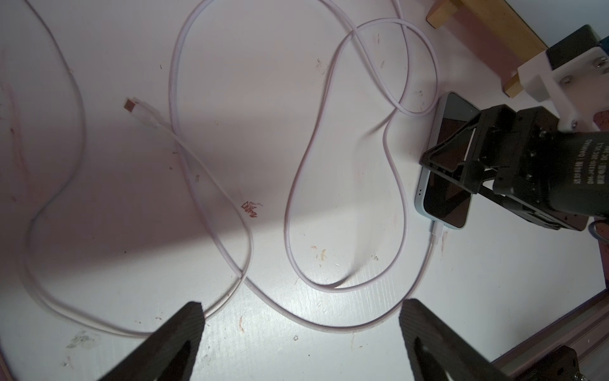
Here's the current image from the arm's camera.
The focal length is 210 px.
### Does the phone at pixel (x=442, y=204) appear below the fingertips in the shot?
no

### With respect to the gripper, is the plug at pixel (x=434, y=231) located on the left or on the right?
right

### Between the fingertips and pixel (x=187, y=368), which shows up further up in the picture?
the fingertips

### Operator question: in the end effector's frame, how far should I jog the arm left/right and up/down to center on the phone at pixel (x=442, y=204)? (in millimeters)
163mm to the right, 40mm down

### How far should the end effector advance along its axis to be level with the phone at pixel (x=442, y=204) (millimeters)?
152mm

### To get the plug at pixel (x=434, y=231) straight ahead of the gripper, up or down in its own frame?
down

